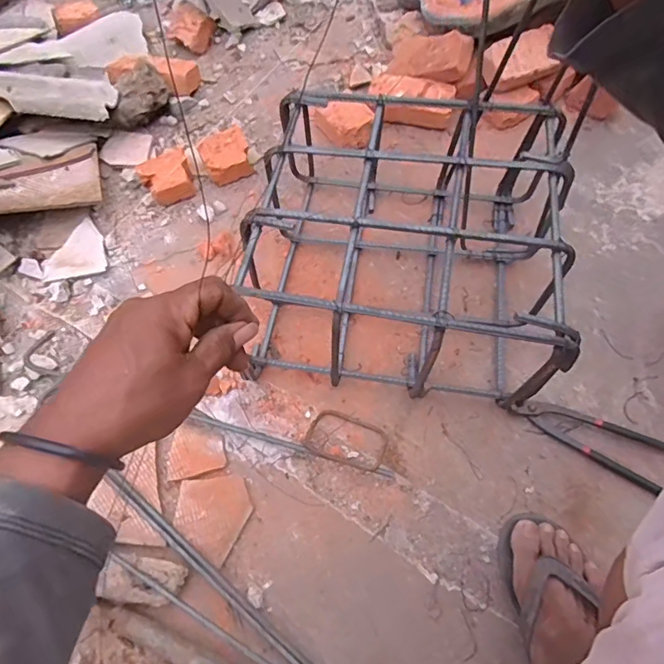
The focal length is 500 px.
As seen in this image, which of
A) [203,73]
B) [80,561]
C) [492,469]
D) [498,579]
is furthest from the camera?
[203,73]

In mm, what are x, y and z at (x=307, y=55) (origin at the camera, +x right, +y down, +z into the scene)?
(-51, -572, 1034)

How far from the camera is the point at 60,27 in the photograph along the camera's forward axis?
1.048 metres

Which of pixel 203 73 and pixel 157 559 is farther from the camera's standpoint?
pixel 203 73

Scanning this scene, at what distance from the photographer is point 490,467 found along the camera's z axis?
663mm

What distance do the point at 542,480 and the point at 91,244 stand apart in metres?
0.772

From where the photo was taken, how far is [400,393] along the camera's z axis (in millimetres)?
709

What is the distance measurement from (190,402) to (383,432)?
1.446ft

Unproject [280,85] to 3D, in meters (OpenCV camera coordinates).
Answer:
(-0.102, -0.491, 0.999)

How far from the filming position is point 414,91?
0.926m

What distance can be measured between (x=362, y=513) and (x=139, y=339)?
1.535ft

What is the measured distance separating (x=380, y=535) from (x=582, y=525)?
252mm

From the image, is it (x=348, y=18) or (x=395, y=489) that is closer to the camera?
(x=395, y=489)

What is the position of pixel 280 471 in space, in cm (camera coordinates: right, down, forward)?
(-6.9, 18.7, 66.8)

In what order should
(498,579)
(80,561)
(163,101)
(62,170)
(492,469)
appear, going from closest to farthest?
(80,561) < (498,579) < (492,469) < (62,170) < (163,101)

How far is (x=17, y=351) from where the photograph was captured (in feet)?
2.439

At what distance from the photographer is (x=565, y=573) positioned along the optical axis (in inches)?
21.97

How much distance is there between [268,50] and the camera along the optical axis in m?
1.038

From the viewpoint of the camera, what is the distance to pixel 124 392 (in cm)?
25.7

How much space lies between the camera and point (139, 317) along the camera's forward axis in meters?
0.272

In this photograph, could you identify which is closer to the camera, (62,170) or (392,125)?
(62,170)

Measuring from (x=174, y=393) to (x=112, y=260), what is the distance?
0.623 meters

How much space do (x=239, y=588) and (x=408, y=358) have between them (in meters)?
0.372
